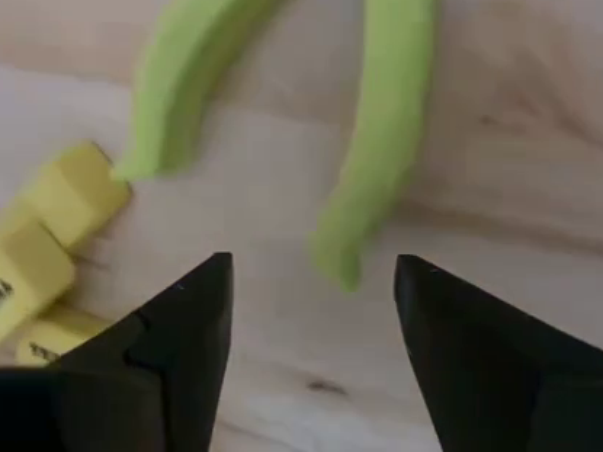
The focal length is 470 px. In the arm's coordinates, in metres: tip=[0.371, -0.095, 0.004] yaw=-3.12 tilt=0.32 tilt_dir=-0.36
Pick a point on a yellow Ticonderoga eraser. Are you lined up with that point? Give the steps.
Yellow Ticonderoga eraser: at (19, 271)
Going straight down, the gripper lands at: (315, 271)
Gap right in the image ≈ -0.079 m
Gap up in the image ≈ -0.007 m
Image right, in the arm's axes = (cos(yaw), sin(yaw)) = (cos(-3.12), sin(-3.12)) = (-1.000, -0.022)
Image up, in the arm's axes = (-sin(yaw), cos(yaw)) = (0.022, -1.000)
Move = gap right × image right + gap up × image up = -0.079 × (-1.000, -0.022) + (-0.007) × (0.022, -1.000) = (0.079, 0.009) m
New position = tip + move = (0.371, -0.095) + (0.079, 0.009) = (0.450, -0.086) m
Length of the move = √(0.079² + 0.009²) = 0.080 m
Lined up (within 0.02 m)? 0.080 ≥ 0.02, so no
